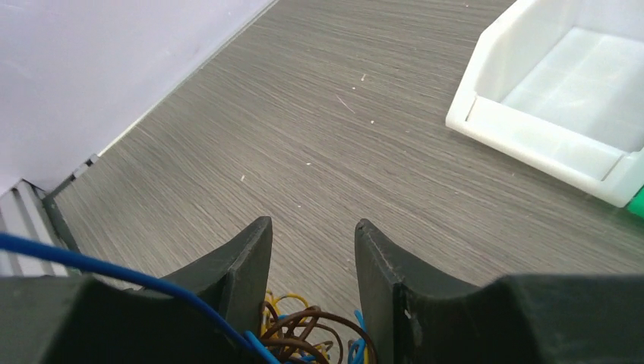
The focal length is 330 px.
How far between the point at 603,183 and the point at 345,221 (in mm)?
166

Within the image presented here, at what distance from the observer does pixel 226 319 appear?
2.97 inches

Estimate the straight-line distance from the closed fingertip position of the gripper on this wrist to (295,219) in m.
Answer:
0.136

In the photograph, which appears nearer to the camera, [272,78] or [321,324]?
[321,324]

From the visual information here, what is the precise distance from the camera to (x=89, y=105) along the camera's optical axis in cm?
48.0

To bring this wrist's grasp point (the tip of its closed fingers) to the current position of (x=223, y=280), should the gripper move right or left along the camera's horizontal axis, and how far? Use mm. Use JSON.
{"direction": "left", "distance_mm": 19}

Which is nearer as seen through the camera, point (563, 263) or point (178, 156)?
point (563, 263)

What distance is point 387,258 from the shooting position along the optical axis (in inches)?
3.71

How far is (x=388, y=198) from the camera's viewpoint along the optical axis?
26.7 centimetres

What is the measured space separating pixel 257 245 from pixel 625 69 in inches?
12.77

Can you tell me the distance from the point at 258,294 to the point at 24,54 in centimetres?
49.7

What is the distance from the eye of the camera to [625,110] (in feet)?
0.791

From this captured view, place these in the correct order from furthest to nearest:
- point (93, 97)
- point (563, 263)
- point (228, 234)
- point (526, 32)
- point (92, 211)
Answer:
1. point (93, 97)
2. point (92, 211)
3. point (228, 234)
4. point (526, 32)
5. point (563, 263)

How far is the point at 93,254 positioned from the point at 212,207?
14.2 cm

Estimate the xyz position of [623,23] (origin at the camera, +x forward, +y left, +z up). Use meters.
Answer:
(0.269, -0.252, 0.135)

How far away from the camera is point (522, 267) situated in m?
0.210

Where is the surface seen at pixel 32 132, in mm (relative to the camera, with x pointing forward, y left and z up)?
(446, 392, 74)

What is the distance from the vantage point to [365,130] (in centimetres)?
31.3

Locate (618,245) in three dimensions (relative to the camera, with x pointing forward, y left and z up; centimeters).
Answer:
(19.9, -18.4, -3.6)

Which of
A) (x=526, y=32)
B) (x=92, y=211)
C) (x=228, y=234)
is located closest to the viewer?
(x=526, y=32)

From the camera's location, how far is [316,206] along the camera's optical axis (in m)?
0.284

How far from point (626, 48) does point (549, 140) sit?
152 mm

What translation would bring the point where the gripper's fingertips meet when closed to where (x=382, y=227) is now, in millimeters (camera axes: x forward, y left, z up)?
(105, -53, -14)

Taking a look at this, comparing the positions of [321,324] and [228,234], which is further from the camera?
[228,234]

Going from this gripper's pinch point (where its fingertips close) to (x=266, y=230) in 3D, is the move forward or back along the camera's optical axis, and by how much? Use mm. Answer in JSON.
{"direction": "back", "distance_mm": 22}

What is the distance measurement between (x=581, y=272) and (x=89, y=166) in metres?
0.522

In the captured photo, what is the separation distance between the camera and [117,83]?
1.615ft
